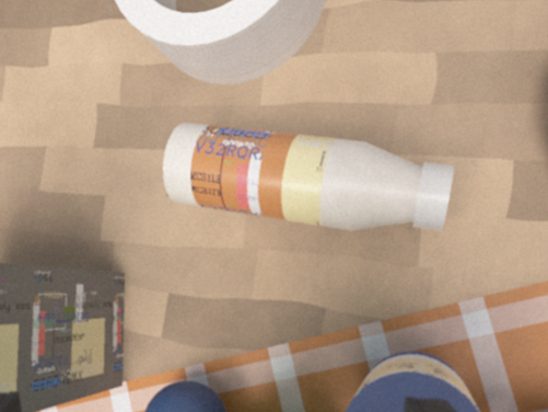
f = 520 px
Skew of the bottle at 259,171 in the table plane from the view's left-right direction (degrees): 11
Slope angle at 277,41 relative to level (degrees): 90
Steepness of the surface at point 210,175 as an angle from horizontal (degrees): 22
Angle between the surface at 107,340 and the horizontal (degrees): 90
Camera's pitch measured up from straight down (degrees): 18
